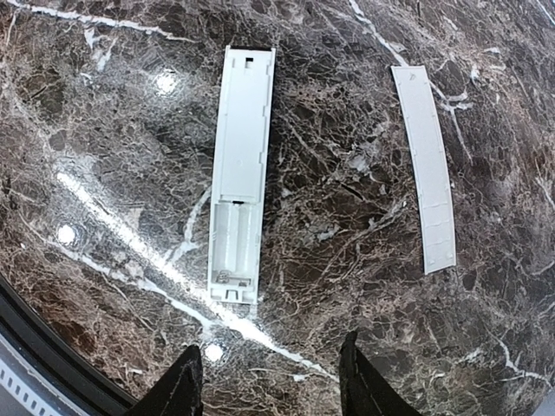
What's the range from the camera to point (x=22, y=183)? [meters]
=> 0.174 m
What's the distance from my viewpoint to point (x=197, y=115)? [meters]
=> 0.179 m
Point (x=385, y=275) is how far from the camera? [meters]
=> 0.191 m
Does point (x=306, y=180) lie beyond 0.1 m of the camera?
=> yes
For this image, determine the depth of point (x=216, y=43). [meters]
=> 0.176 m
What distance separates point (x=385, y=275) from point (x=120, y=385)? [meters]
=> 0.219 m
